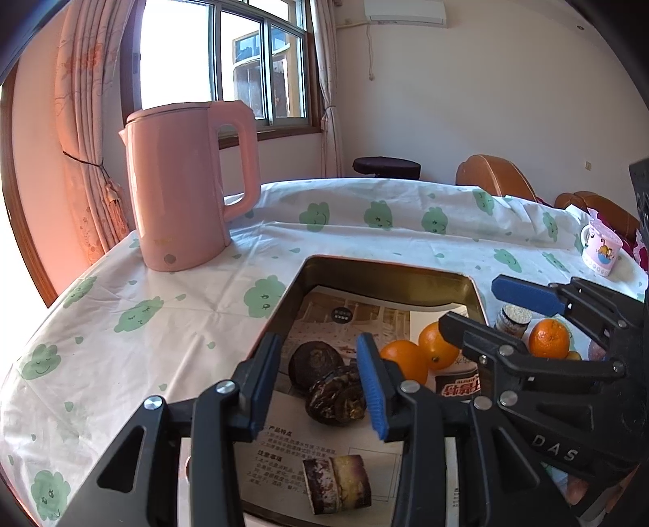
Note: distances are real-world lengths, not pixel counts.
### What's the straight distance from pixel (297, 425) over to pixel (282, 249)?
22.9 cm

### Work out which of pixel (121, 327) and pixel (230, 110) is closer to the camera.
Pixel (121, 327)

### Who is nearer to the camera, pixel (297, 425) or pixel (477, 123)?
Pixel (297, 425)

